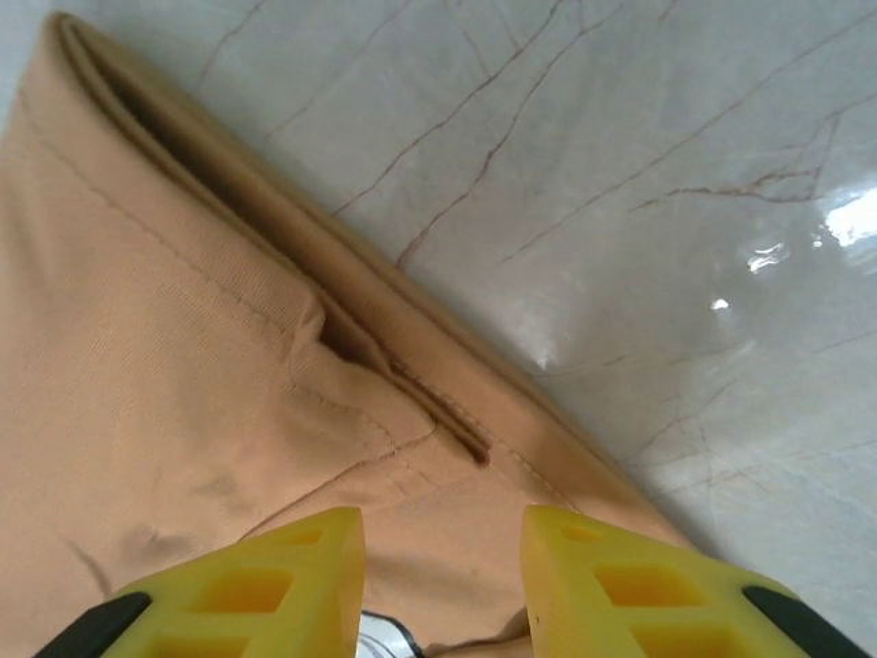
Query: Along the approach direction, how far must the gripper still advance to reach the folded hem at <206, 229>?
Result: 0.9 centimeters
Query: In the camera on the hand, the folded hem at <206, 229> is how much up or down from the gripper center line?
[A] down: 5.1 centimeters
[B] up: 5.1 centimeters
Result: B
Query: How should I move, left or right, to get my gripper in line with the folded hem at <206, 229>?
[A] left
[B] right
Result: A
